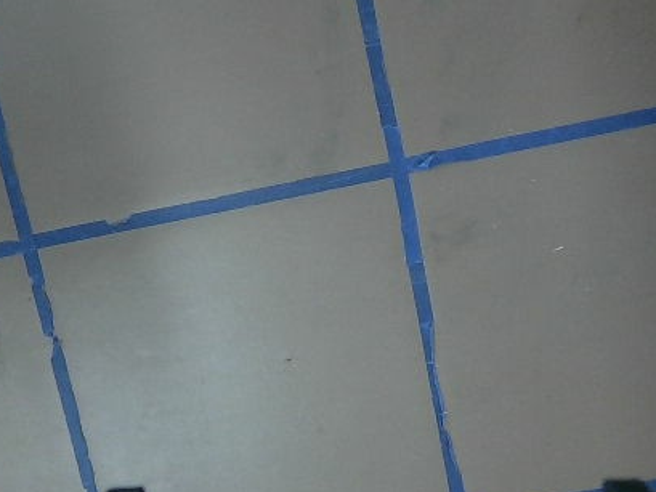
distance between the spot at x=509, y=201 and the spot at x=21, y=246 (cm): 31
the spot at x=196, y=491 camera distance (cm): 50
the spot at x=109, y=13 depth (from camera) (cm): 46
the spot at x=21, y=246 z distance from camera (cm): 48
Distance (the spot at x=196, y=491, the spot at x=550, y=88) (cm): 35
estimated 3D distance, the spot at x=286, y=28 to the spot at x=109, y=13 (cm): 11
